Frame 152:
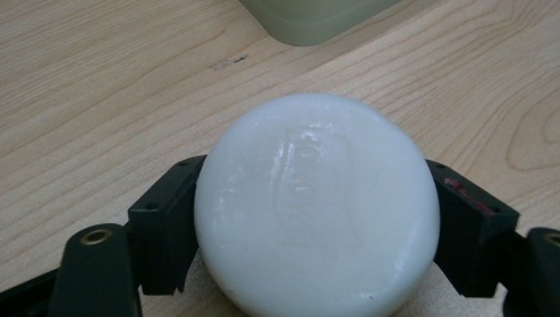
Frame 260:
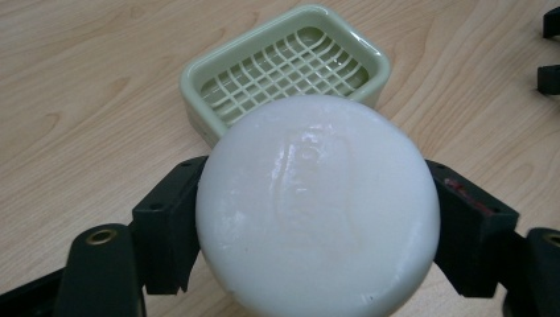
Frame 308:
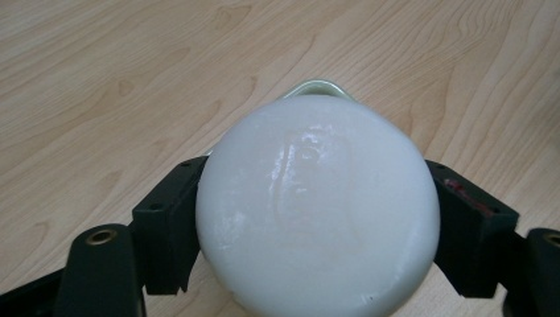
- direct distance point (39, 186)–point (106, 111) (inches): 2.6
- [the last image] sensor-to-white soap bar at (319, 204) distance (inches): 2.7
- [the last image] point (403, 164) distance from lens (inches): 2.9
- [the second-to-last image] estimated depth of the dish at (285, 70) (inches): 7.9
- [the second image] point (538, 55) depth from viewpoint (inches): 9.6
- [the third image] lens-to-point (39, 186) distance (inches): 7.3
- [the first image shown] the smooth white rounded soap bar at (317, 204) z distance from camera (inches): 2.7
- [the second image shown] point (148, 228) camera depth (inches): 2.6
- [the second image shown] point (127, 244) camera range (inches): 2.4
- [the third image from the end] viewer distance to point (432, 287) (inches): 3.8
